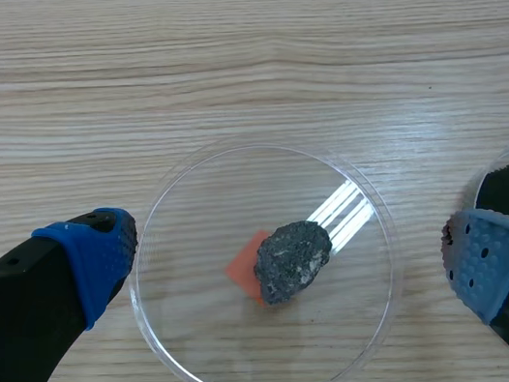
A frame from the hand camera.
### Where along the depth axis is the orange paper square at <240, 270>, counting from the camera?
about 5.6 inches

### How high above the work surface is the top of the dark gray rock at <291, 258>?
about 0.6 inches

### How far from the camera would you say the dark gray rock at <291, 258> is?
about 5.0 inches

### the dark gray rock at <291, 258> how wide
about 1.1 inches

